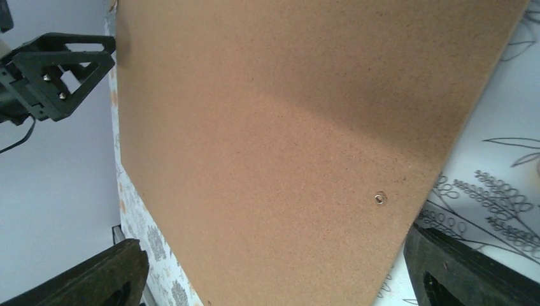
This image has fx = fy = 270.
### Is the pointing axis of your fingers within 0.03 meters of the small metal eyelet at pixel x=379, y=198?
no

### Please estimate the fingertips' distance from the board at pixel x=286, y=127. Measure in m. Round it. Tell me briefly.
Distance is 0.06 meters.

